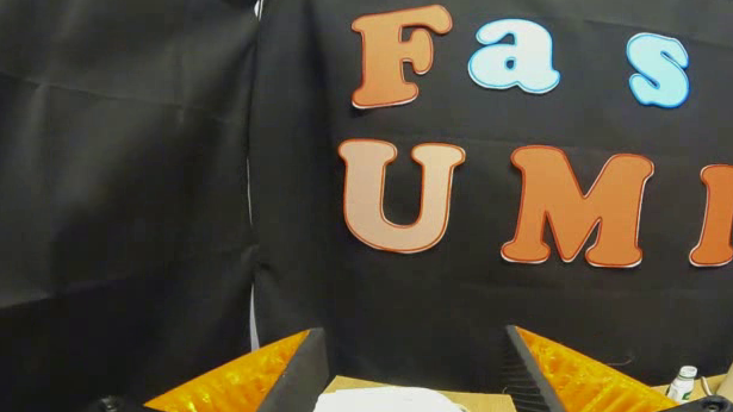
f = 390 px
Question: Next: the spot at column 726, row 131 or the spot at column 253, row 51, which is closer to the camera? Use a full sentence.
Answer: Checking the spot at column 726, row 131 against the spot at column 253, row 51, the one with less depth is the spot at column 726, row 131.

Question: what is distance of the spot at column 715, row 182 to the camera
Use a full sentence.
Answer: Looking through the camera, the spot at column 715, row 182 is about 67.1 cm away.

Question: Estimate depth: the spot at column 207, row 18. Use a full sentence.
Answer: The spot at column 207, row 18 is at a depth of 84.4 cm.

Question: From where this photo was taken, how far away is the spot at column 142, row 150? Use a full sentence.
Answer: The spot at column 142, row 150 is at a depth of 69.7 cm.

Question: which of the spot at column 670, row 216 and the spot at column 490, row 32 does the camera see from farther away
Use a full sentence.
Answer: Of the spot at column 670, row 216 and the spot at column 490, row 32, the more remote from the camera is the spot at column 490, row 32.

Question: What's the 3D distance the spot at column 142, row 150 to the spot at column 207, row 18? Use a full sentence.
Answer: The Euclidean distance from the spot at column 142, row 150 to the spot at column 207, row 18 measures 45.8 cm.

